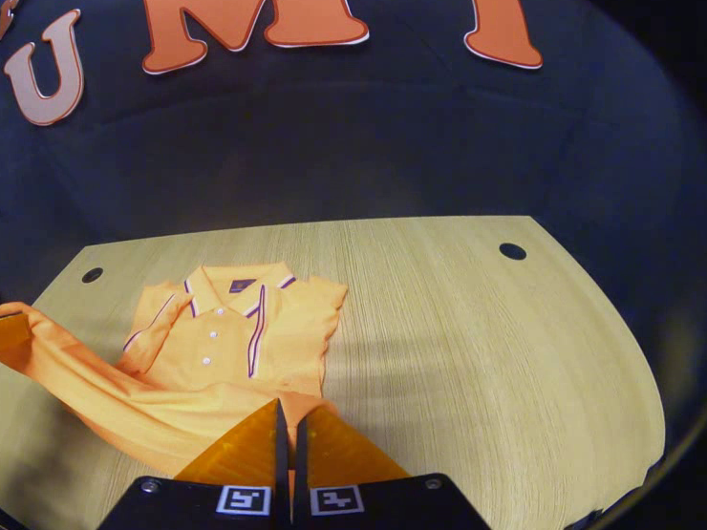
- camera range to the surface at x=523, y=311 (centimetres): 36.6
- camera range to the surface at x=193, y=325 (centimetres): 34.4
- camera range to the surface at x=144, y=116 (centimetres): 36.3
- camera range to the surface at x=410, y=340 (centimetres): 33.8
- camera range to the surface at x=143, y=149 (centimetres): 41.0
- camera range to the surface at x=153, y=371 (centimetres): 27.5
